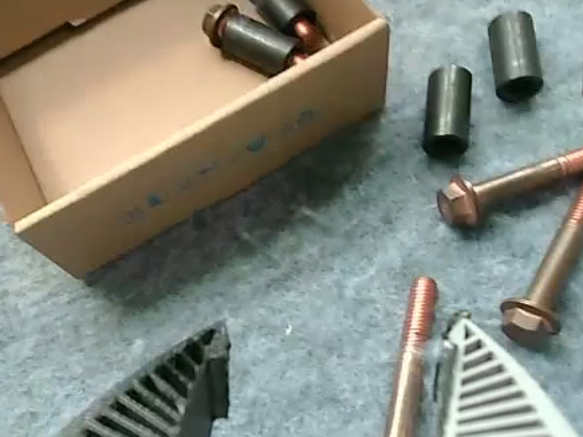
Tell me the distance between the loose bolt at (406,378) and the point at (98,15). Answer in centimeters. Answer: 23.5 centimeters
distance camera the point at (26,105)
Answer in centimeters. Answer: 29.3 centimeters
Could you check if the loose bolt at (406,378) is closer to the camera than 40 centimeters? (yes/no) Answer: Yes
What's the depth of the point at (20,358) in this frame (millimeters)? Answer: 241 millimeters
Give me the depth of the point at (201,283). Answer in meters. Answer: 0.244 meters
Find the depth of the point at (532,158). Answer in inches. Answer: 9.8 inches
